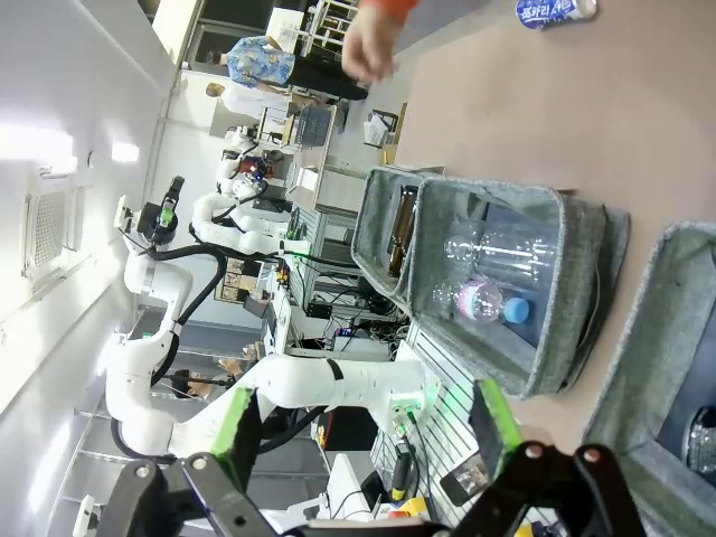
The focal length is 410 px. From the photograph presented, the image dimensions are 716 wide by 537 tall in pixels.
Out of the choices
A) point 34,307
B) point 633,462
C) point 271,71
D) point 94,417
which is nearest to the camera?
point 633,462

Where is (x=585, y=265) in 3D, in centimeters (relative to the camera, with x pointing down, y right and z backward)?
(-0.9, 21.5, -34.2)

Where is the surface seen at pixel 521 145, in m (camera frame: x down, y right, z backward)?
(-0.189, 0.239, -0.539)

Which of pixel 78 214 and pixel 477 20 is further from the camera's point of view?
pixel 78 214

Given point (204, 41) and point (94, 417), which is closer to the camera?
point (94, 417)

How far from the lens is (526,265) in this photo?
19.71 inches

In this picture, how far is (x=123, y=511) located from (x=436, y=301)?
1.911ft

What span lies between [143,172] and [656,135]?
5322 mm

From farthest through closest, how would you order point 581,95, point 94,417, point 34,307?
1. point 94,417
2. point 34,307
3. point 581,95

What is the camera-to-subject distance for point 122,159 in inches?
144.01

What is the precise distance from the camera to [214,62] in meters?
5.016

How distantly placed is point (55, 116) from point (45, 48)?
535 millimetres

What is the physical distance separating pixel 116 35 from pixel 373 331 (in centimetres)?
333.1

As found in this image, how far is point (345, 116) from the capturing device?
4.785 m

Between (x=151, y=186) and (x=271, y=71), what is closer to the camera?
(x=271, y=71)

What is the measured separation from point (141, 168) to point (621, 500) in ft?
17.489

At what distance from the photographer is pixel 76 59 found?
211.2cm

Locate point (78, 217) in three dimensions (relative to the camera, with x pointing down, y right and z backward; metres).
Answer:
(-0.462, -2.259, -2.682)

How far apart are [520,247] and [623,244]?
16.8 centimetres

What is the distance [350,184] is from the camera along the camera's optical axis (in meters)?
3.365

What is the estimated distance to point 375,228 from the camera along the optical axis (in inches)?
36.78

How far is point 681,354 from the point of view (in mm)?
275

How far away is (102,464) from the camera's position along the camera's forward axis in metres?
2.691
